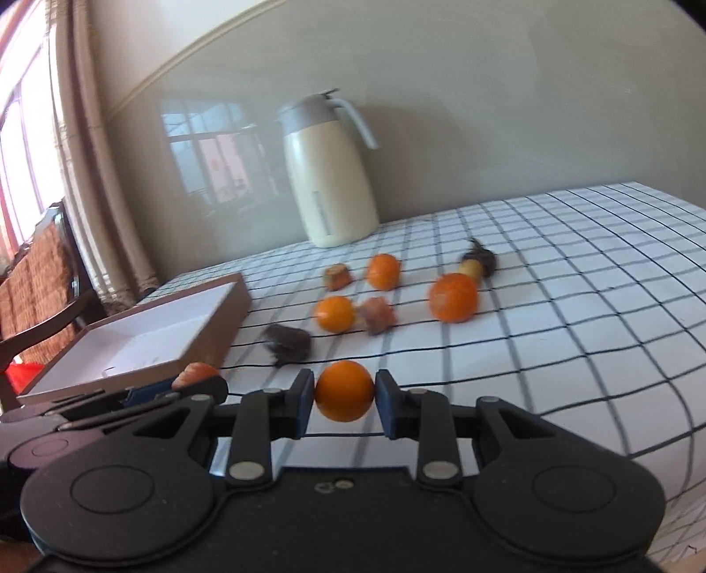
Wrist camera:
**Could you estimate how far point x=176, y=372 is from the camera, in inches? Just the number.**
9.0

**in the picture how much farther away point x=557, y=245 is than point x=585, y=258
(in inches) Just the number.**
1.9

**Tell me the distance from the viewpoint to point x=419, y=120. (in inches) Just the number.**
21.1

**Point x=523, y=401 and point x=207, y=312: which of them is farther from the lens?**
point x=207, y=312

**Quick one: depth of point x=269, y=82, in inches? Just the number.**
22.0

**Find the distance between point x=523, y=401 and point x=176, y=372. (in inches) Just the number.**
9.5

